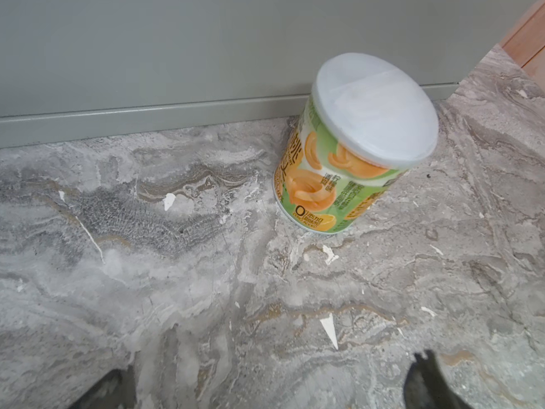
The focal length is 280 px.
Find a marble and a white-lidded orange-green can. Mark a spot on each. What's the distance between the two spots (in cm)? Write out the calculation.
Marble: pixel (43, 279), depth ≈ 15.0 cm
White-lidded orange-green can: pixel (365, 130), depth ≈ 14.0 cm
Difference across the image ≈ 18.3 cm
Depth difference = 15.0 − 14.0 = 1.0 cm
Distance = √(difference across the image² + depth difference²) = √(18.3² + 1.0²) = 18.3 cm
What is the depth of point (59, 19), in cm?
13.4
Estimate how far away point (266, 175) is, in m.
0.22
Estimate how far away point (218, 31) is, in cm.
16.9
